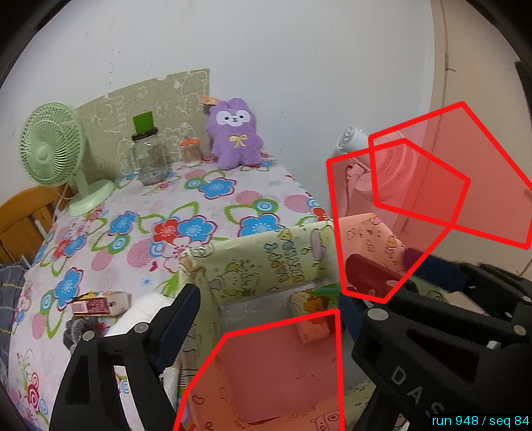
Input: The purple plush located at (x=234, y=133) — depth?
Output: 18.6 in, roughly.
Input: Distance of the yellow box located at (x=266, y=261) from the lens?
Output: I'd estimate 7.3 in.
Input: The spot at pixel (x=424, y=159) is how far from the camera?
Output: I'd say 32.2 in.
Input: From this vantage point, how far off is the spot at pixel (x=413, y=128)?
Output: I'd say 30.2 in.
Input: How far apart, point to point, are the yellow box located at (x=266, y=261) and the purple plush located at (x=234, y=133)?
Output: My estimate is 16.1 in.
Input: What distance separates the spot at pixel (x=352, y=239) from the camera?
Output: Estimated at 8.0 in.
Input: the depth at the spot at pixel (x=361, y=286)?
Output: 3.8 in, roughly.
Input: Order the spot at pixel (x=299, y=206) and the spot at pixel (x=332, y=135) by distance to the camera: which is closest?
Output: The spot at pixel (x=299, y=206).
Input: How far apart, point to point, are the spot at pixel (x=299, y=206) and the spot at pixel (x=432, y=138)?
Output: About 38.1 in.
